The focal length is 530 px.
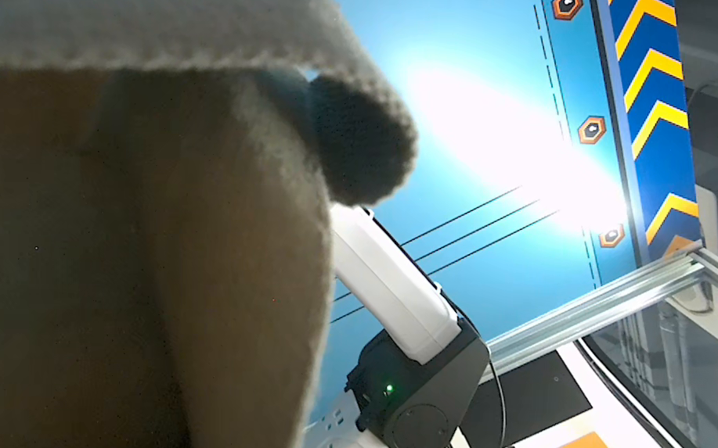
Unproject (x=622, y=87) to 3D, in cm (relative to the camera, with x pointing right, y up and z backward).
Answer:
(36.4, 19.2, -83.2)

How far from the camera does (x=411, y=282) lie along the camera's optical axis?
0.500 meters

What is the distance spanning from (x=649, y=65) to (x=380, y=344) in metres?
0.573

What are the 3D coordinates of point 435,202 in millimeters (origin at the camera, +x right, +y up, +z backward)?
(106, 36, -843)

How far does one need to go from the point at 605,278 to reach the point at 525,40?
1.431 feet

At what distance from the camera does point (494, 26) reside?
28.67 inches

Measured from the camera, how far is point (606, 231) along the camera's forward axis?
0.958 meters

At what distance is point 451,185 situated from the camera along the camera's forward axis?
83.6 centimetres

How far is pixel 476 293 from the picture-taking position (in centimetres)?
95.2

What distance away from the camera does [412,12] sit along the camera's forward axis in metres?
0.683

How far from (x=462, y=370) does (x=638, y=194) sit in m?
0.563

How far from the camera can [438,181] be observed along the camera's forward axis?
82.6cm

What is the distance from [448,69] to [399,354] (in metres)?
0.381

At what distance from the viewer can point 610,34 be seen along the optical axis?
0.784 m

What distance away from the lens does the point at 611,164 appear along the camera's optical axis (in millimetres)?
896

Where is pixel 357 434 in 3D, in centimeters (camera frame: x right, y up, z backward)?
(-1.0, -17.5, -53.4)
